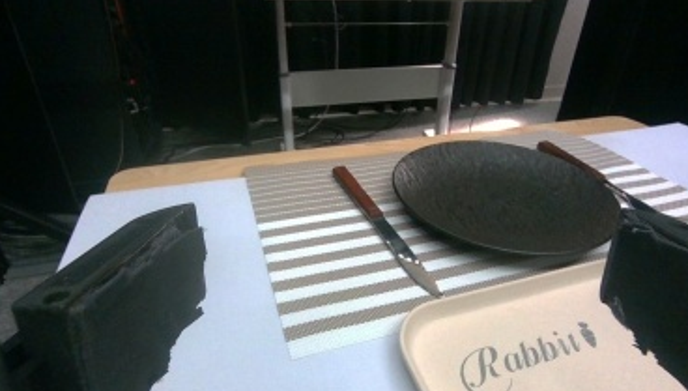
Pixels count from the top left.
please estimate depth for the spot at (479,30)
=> 2.26 m.
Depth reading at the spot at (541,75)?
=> 2.55 m.
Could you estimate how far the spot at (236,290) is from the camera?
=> 0.29 m.
